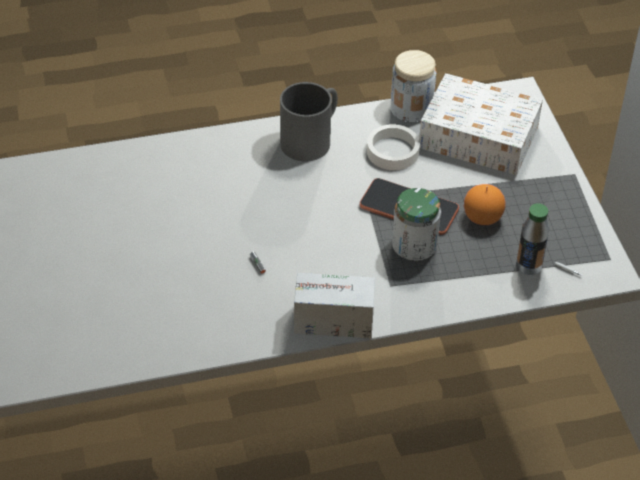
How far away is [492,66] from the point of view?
13.157 ft

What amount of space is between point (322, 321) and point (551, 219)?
0.473 m

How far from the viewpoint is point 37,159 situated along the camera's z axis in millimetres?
2626

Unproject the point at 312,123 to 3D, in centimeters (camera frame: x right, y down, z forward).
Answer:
(-1.3, -20.1, 257.0)

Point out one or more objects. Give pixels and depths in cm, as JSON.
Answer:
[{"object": "box", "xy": [480, 124], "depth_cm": 260.9}]

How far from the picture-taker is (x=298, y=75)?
3.971m

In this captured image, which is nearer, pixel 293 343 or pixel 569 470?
pixel 293 343

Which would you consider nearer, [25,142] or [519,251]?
[519,251]

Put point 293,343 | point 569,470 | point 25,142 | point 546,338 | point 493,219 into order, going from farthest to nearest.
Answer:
point 25,142
point 546,338
point 569,470
point 493,219
point 293,343

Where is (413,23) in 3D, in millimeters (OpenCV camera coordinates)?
(260, -602, 4131)

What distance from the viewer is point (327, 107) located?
2.573 m

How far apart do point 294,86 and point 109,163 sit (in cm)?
35.3

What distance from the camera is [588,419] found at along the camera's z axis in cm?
320.9

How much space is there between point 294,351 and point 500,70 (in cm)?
185.3

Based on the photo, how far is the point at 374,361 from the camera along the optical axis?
3.308m

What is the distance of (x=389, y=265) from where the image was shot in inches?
97.03

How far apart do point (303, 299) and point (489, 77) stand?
71.40 inches

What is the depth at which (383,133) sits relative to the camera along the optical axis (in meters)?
2.668
